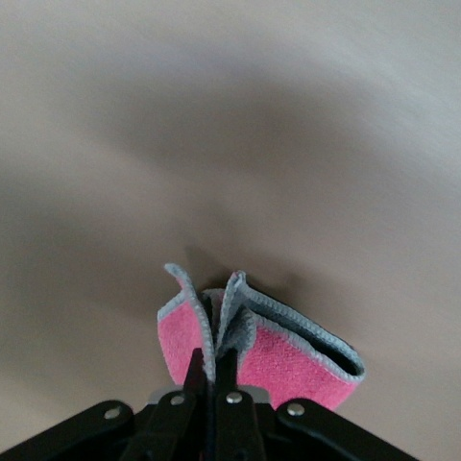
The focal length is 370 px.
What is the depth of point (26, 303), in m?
0.209
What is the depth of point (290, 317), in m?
0.167
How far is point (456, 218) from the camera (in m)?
0.155
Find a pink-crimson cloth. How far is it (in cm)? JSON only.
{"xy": [290, 357], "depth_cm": 16.1}
